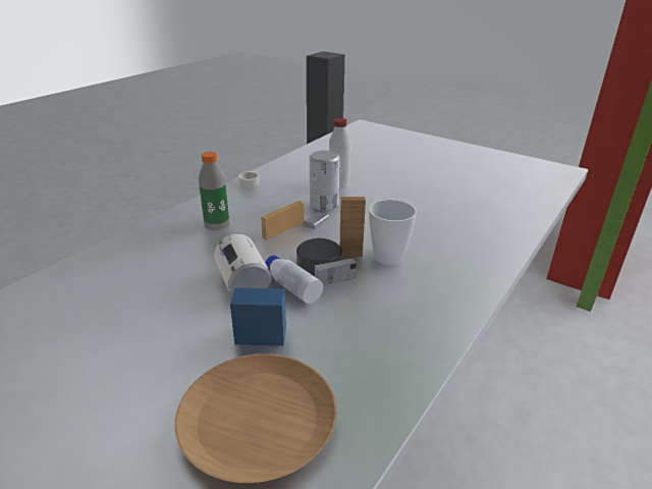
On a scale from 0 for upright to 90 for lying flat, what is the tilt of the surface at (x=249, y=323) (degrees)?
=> 0°.
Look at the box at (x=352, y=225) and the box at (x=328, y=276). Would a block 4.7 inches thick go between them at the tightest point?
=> No.
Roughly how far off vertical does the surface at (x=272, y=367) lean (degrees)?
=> 63°.
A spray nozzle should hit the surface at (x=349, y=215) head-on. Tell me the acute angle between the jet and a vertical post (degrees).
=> 90°.
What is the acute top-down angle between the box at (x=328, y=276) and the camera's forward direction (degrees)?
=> 70°.
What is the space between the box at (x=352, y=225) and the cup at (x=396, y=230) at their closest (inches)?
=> 0.3 inches.
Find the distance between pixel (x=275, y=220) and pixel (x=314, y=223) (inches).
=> 3.4 inches.
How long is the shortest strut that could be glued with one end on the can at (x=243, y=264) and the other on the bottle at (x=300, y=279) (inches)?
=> 0.3 inches.
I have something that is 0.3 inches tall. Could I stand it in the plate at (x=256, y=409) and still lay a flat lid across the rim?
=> Yes.
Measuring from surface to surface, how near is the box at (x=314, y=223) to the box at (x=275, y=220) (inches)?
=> 0.3 inches.
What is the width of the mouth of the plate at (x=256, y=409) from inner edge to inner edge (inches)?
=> 7.7 inches.
